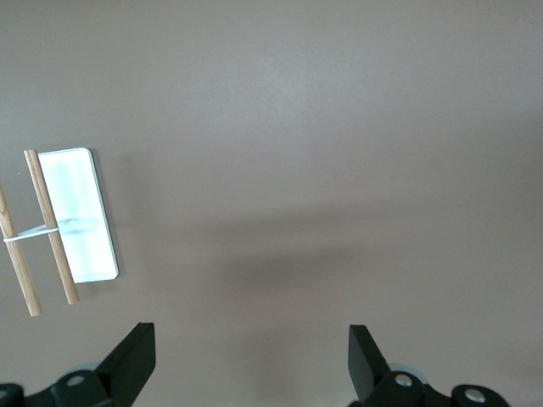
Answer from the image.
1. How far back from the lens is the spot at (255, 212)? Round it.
About 58 cm.
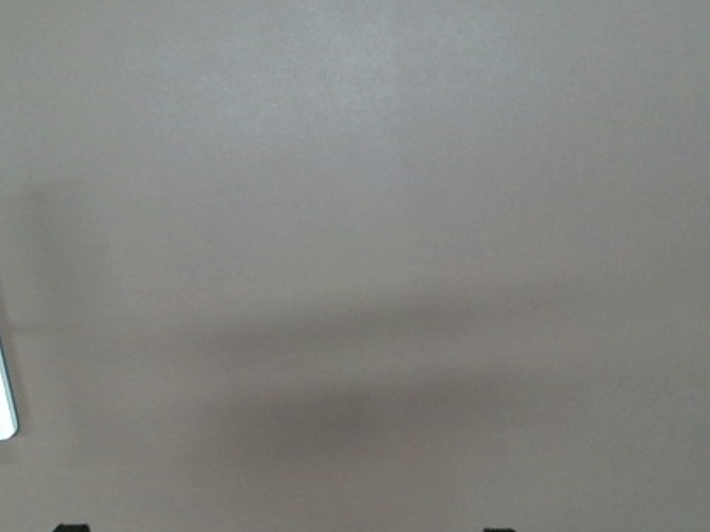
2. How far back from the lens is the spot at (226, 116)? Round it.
About 55 cm.
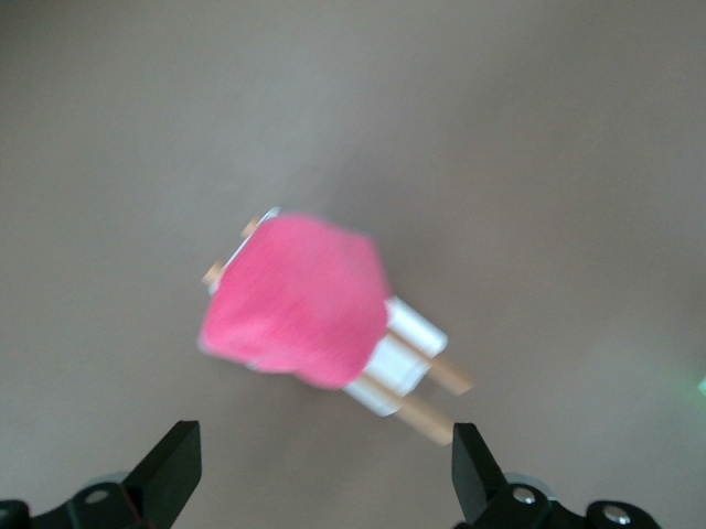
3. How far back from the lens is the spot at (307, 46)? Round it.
About 43 cm.
